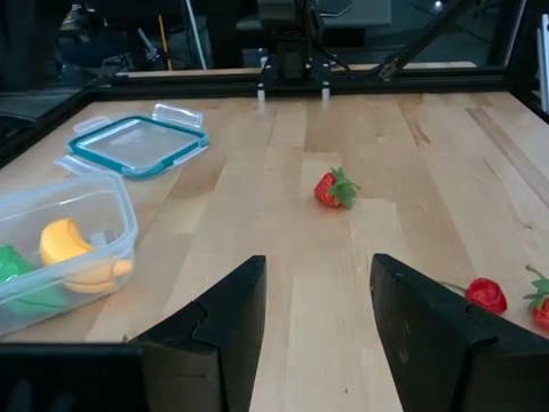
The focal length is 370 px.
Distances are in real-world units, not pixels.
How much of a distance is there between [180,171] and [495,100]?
492 mm

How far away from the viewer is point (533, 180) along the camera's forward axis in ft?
1.247

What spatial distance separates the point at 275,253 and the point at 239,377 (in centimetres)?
24.3

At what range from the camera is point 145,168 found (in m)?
0.434

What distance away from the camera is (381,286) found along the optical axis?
0.094 m

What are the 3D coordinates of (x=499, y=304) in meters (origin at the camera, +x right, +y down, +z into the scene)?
(0.149, 0.065, 0.238)

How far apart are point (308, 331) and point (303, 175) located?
0.673ft

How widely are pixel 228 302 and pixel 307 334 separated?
0.188 m

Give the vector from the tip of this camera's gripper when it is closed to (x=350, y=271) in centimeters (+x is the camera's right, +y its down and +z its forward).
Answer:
(4.7, 3.2, 18.3)

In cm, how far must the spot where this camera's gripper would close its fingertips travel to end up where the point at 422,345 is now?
4.1

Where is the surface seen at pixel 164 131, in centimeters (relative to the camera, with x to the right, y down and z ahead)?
(-15.4, -10.5, 52.4)

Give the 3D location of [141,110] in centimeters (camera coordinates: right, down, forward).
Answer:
(-22.1, -15.8, 62.1)

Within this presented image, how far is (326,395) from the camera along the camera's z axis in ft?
0.698

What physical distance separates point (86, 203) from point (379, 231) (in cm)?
26.7

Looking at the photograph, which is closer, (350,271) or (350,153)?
(350,271)

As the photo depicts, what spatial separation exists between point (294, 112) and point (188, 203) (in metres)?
0.262

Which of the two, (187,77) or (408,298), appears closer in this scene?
(408,298)

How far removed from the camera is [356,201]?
1.214 feet

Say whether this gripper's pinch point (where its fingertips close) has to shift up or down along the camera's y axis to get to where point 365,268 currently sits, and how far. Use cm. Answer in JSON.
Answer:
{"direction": "down", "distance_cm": 3.0}

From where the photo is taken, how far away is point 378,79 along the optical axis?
1.997 feet

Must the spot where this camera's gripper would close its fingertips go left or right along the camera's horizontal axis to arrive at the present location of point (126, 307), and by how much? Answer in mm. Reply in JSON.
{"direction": "left", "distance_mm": 124}

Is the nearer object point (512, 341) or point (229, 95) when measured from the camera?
point (512, 341)

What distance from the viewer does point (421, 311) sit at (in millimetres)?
73

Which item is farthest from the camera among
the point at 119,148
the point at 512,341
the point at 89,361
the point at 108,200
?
the point at 119,148

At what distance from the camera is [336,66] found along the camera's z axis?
65.1 centimetres

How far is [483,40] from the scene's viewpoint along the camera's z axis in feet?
10.022

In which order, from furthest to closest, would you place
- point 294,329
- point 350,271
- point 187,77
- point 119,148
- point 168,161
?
point 187,77, point 119,148, point 168,161, point 350,271, point 294,329
